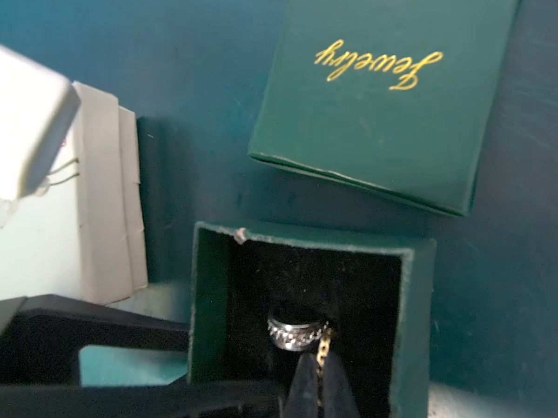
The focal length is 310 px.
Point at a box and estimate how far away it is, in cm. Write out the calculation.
Position in the image: (373, 117)
Edges: (281, 36), (496, 89)
Apparent size = √((496 − 281)² + (89 − 36)²) = 221 px
Physical size ≈ 8.2 cm
Depth = focal length × physical size ÷ apparent size = 310 × 8.2 ÷ 221 = 11.5 cm
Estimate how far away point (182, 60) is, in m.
0.163
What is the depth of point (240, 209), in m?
0.149
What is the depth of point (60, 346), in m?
0.105
